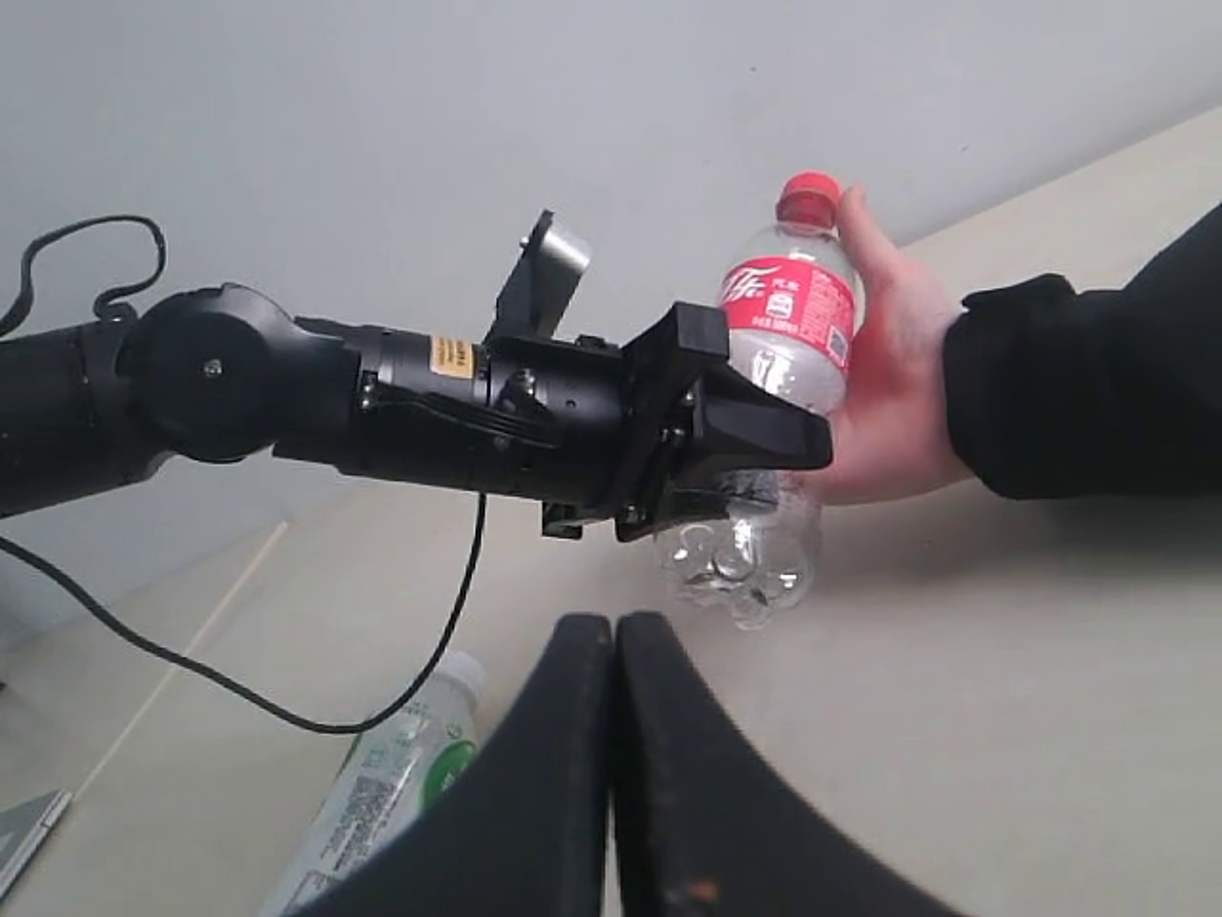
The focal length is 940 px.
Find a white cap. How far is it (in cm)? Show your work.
Location: (461, 667)
Edge pixels: (444, 655), (481, 688)
Size in the image = √((481 − 444)² + (688 − 655)²) = 50 px
Real size ≈ 2.8 cm
Distance from the camera = focal length × real size / size in the image = 940 × 2.8 / 50 = 52.6 cm
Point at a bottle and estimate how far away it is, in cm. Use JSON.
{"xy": [787, 297], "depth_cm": 37.4}
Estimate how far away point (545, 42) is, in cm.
66.4
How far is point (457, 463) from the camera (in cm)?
32.6
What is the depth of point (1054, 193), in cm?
61.3
